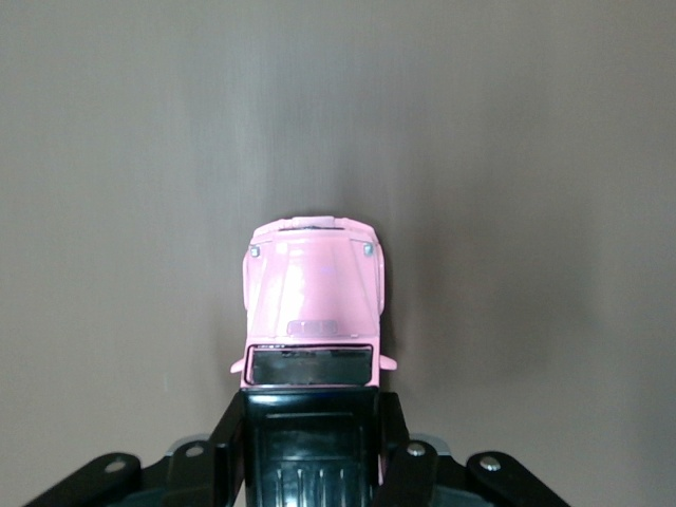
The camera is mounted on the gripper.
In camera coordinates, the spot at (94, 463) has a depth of 0.107 meters.
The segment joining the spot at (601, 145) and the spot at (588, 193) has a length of 0.019 meters.
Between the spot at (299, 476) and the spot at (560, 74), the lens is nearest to the spot at (299, 476).
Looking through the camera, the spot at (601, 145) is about 0.157 meters away.
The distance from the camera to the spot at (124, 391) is 0.176 meters.
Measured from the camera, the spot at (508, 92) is 0.156 meters away.
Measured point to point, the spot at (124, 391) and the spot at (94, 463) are 0.074 meters apart.
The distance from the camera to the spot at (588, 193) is 0.159 meters.
